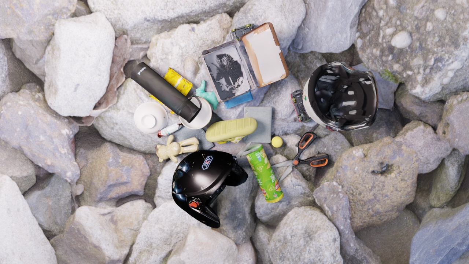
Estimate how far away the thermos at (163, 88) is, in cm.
110.0
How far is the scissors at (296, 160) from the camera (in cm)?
124.8
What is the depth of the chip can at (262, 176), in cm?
122.4
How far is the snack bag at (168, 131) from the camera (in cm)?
117.6
